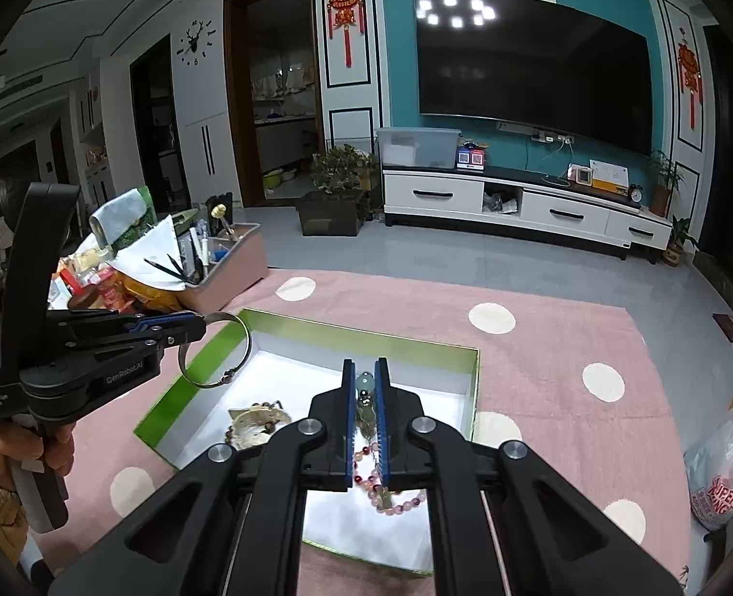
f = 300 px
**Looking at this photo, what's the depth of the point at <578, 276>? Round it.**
1.30 m.

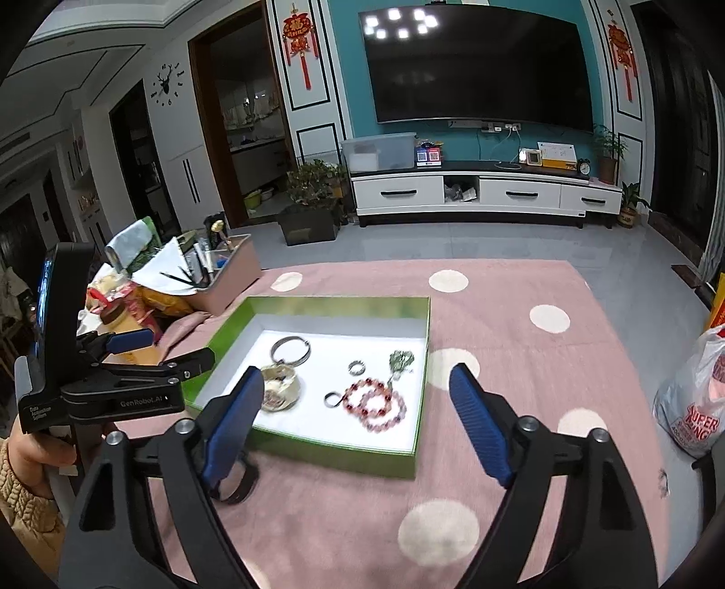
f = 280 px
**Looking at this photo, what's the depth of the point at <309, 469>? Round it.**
0.25 m.

